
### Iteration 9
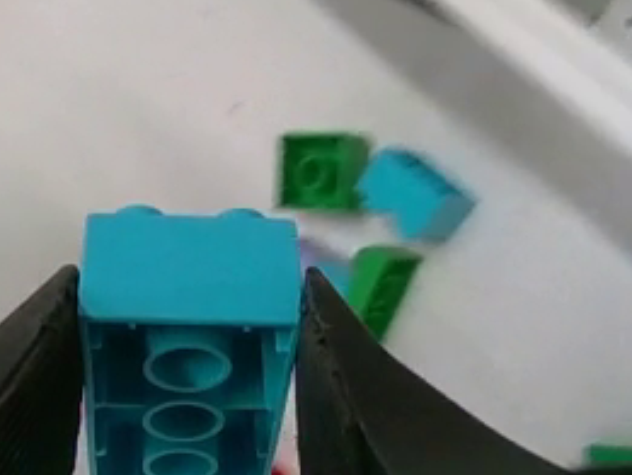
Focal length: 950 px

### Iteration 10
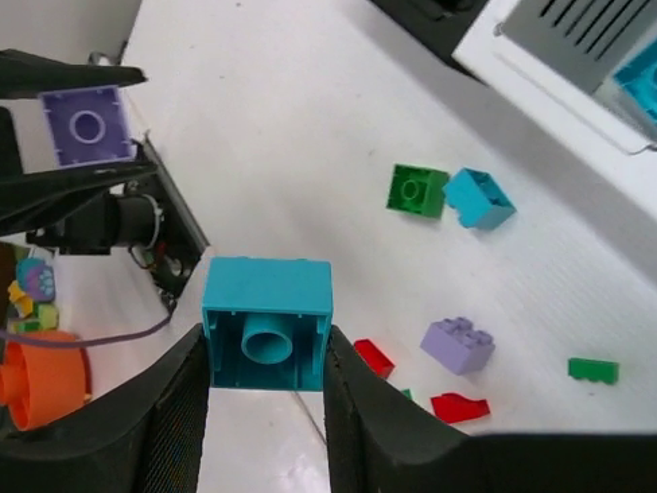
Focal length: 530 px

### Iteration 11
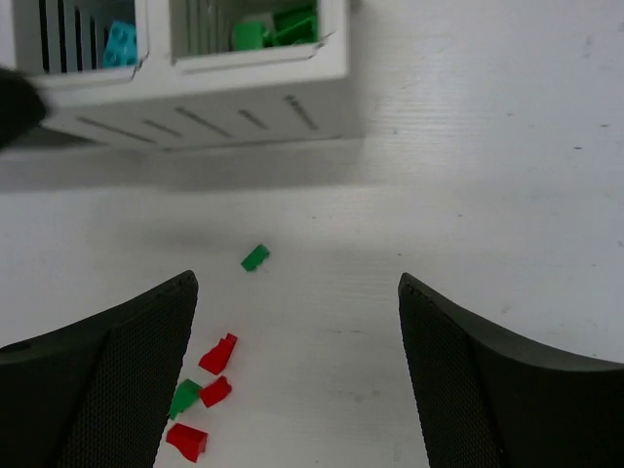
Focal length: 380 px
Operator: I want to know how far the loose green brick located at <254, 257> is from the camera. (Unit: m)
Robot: 0.314
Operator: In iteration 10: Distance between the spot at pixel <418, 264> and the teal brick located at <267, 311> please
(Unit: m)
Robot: 0.269
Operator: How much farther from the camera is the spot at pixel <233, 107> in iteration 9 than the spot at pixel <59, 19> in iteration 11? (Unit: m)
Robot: 0.199
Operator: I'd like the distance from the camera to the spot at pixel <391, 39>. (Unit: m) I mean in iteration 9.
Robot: 0.388
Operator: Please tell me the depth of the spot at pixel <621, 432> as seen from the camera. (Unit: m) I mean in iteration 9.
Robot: 0.341
